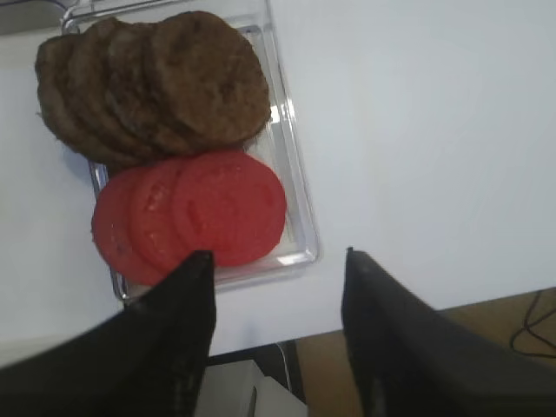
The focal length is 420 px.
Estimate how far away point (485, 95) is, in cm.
32.0
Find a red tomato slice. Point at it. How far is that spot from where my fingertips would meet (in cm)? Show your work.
Where the fingertips would meet: at (278, 282), depth ≈ 12.2 cm
Red tomato slice: at (228, 204), depth ≈ 28.6 cm
Forward = object depth − fingertip depth = 28.6 − 12.2 = 16.4 cm
Right of the fingertips ≈ -3.4 cm
Down from the fingertips ≈ -1.9 cm
Distance = √(forward² + right² + down²) = √(16.4² + (-3.4)² + (-1.9)²) = 16.9 cm
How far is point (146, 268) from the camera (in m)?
0.26
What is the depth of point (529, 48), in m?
0.32
